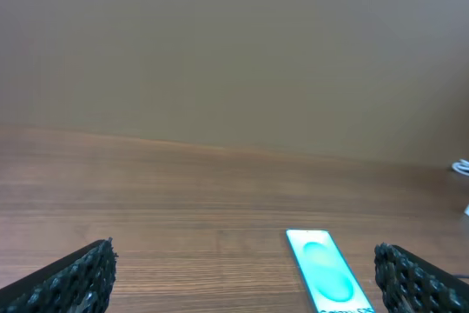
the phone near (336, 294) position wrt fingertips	10 centimeters to the right; 21 centimeters down; 15 centimeters forward.
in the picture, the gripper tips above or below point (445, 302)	Above.
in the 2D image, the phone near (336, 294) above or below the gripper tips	Below.
